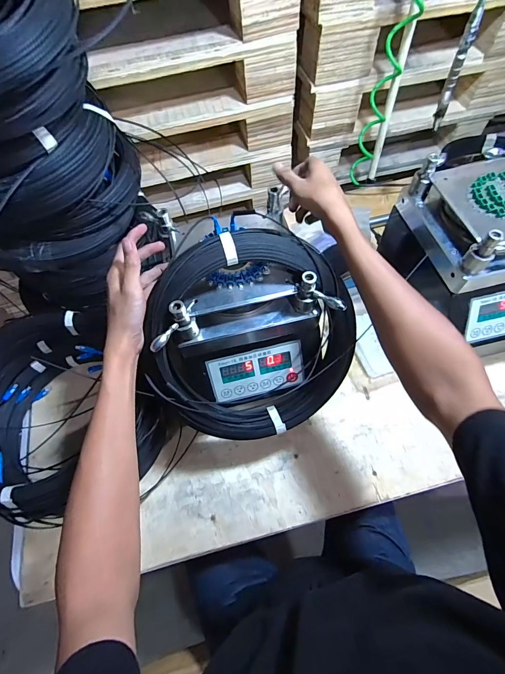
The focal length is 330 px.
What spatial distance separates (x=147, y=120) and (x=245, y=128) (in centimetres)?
24.3

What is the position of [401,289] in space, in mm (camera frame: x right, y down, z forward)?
(170, -53, 376)

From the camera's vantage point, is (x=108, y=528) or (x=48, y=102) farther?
(x=48, y=102)

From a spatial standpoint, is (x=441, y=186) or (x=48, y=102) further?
(x=441, y=186)

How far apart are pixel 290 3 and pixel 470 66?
1.684 feet

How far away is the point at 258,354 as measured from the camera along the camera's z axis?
522 mm

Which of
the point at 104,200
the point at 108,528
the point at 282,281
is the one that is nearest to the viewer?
the point at 108,528

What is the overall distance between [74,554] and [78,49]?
64.7 cm

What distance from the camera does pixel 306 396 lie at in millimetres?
529

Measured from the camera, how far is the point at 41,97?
0.46 metres

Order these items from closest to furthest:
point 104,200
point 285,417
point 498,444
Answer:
1. point 498,444
2. point 285,417
3. point 104,200

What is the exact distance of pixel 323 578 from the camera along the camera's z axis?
475 mm

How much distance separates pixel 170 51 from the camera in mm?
674

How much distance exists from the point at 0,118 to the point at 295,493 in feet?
2.32

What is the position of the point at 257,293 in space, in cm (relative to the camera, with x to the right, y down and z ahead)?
(0.7, -6.0, 46.1)

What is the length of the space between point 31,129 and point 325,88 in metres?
0.65

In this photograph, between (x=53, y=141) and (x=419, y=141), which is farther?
(x=419, y=141)

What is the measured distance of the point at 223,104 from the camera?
2.611ft

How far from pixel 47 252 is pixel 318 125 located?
715mm

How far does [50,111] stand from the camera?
0.48 metres

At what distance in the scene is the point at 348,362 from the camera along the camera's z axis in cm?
51.2

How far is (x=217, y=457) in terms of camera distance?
2.032 feet

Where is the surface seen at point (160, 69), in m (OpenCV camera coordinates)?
(-0.190, -0.553, 0.685)
